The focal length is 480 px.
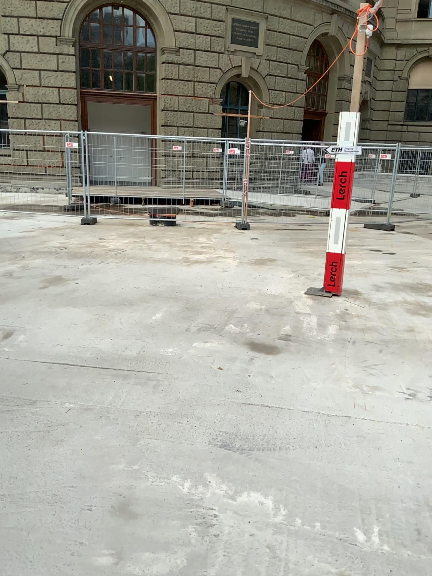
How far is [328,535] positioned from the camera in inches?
76.7

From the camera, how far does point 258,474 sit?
2.31 metres

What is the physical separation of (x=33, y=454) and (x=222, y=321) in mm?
2337

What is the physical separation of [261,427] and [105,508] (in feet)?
3.28

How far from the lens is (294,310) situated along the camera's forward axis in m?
4.90

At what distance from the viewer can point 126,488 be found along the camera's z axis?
2.17m

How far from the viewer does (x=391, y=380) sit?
11.1ft

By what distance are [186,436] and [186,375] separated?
76 cm

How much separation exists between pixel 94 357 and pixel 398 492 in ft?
7.28

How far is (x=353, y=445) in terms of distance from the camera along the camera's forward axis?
2568mm

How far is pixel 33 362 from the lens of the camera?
11.2 ft

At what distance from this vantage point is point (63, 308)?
15.0 ft

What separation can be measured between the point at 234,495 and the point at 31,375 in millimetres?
1717

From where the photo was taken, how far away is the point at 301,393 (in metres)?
3.13

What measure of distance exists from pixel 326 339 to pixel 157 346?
1.46 meters

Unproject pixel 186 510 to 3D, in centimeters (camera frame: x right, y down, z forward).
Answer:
(-13, 96, 205)

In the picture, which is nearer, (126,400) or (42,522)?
(42,522)

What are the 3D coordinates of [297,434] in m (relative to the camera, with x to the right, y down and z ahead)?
(0.44, 0.82, 2.66)

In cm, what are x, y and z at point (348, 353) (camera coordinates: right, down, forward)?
(106, 54, 386)
